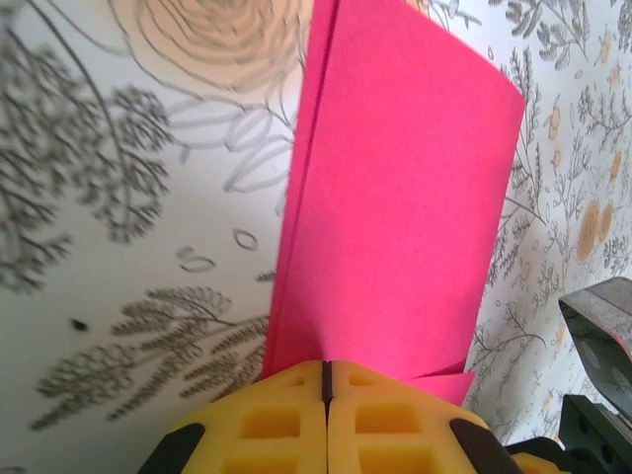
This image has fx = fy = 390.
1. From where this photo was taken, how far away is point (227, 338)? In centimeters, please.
7.6 centimeters
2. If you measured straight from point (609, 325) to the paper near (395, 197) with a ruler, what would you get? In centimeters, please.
8.1 centimeters
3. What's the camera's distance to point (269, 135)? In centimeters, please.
7.4 centimeters
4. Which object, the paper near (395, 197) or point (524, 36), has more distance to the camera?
Point (524, 36)
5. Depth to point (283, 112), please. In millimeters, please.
75 millimeters
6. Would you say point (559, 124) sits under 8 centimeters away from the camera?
No
